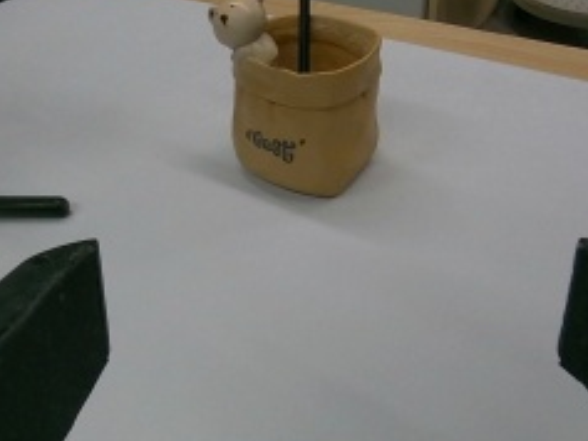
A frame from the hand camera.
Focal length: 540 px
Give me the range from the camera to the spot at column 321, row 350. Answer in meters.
0.230 meters
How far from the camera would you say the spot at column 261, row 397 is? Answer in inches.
8.5 inches
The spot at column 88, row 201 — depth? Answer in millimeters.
316 millimeters
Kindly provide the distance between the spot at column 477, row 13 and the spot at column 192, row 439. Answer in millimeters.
1876 millimeters
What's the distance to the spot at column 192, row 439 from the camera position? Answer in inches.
8.0 inches
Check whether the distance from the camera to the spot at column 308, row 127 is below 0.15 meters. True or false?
false
